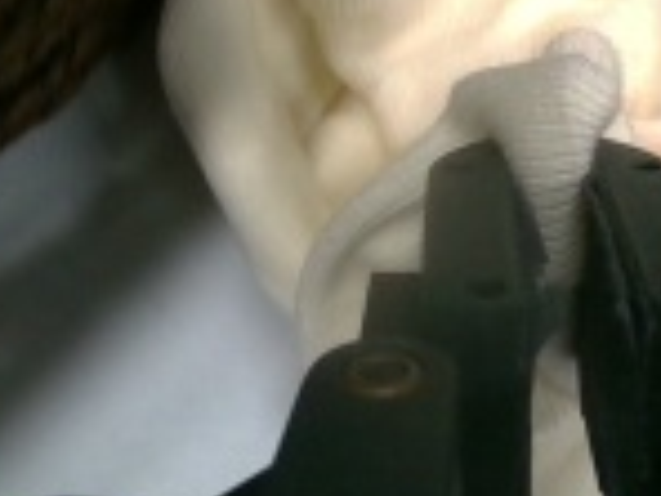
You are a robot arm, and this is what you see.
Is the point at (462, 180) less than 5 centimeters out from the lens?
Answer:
no
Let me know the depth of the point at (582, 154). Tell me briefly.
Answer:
Close to 9.5 centimeters.
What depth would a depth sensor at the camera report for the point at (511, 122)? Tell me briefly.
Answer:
I'd estimate 9.6 centimeters.
